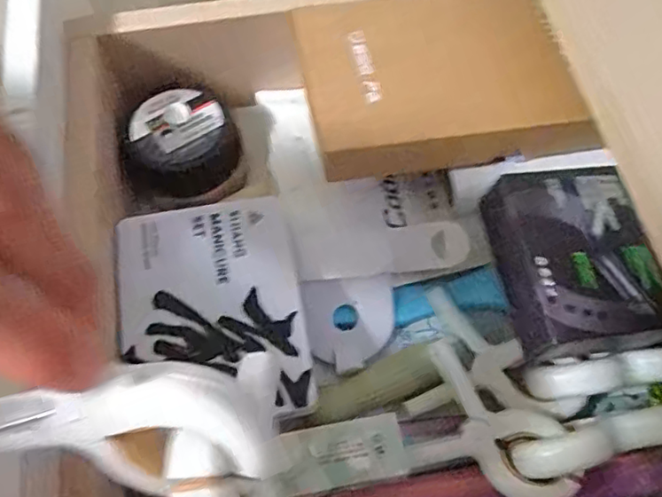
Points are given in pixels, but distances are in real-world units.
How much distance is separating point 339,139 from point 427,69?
6.9 centimetres

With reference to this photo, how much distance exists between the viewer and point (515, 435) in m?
0.291

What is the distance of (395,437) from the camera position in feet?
0.928

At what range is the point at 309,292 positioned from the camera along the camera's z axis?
0.328 metres

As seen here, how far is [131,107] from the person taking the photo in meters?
0.356

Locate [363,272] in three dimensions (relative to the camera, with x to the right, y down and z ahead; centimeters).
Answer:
(1.8, 1.3, 33.2)

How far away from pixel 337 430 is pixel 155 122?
205mm

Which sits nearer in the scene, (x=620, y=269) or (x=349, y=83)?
(x=620, y=269)

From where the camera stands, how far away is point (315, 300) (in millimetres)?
330

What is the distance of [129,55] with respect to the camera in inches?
13.74

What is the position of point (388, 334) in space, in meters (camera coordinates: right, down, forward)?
(0.033, 0.049, 0.343)

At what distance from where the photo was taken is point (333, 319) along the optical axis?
13.19 inches

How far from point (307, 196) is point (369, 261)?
54mm

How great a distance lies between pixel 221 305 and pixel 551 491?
183 mm

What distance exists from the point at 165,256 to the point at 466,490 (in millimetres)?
196

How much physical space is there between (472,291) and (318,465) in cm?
13.2

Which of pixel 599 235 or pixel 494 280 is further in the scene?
pixel 494 280

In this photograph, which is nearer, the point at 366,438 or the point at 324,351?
the point at 366,438

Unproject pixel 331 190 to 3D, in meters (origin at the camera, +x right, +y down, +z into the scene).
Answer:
(0.000, -0.034, 0.348)

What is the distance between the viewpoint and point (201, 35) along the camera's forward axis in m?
0.354

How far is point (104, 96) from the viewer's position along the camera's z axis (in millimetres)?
347
